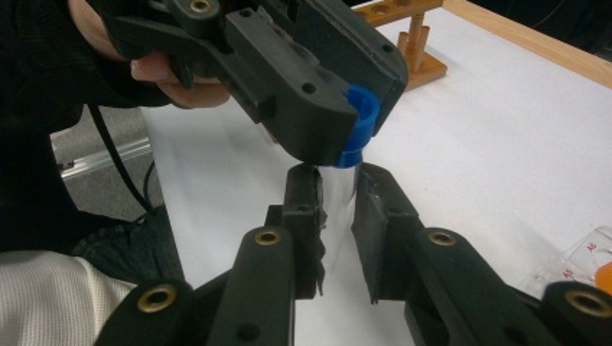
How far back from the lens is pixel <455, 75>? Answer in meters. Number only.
0.401

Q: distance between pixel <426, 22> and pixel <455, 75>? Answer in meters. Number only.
0.153

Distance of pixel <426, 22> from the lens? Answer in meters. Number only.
0.500

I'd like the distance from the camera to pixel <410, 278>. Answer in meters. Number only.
0.076

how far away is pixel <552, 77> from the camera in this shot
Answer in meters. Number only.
0.387

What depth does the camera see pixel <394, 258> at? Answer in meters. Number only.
0.076

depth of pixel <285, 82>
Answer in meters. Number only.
0.071

